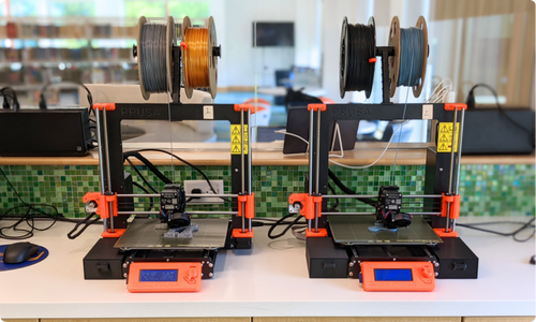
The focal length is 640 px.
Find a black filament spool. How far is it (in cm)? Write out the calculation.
Location: (357, 57)
Opposite edges: (355, 90), (359, 24)
Size in the image = √((359 - 355)² + (90 - 24)²) = 66 px
Actual size ≈ 16.7 cm
Depth = focal length · actual size / size in the image = 640 · 16.7 / 66 = 161.9 cm
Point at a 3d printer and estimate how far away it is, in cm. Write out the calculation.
Location: (169, 225)
Opposite edges: (157, 290), (187, 17)
Size in the image = √((187 - 157)² + (290 - 17)²) = 275 px
Actual size ≈ 68.5 cm
Depth = focal length · actual size / size in the image = 640 · 68.5 / 275 = 159.4 cm
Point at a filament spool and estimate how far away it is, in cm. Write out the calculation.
Location: (155, 56)
Opposite edges: (148, 99), (157, 23)
Size in the image = √((157 - 148)² + (99 - 23)²) = 77 px
Actual size ≈ 18.9 cm
Depth = focal length · actual size / size in the image = 640 · 18.9 / 77 = 157.1 cm
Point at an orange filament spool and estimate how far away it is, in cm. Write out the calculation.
Location: (199, 57)
Opposite edges: (187, 16), (201, 88)
Size in the image = √((201 - 187)² + (88 - 16)²) = 73 px
Actual size ≈ 18.2 cm
Depth = focal length · actual size / size in the image = 640 · 18.2 / 73 = 159.6 cm
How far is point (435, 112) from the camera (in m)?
1.64
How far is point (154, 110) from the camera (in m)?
1.62
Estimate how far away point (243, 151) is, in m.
1.64
